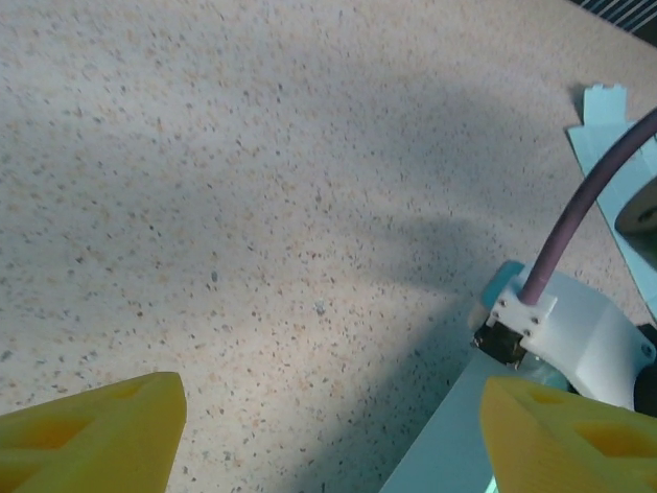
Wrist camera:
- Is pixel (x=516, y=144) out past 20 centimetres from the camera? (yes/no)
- Yes.
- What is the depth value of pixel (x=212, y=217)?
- 23.0 centimetres.
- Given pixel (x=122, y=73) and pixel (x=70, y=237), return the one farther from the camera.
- Pixel (x=122, y=73).
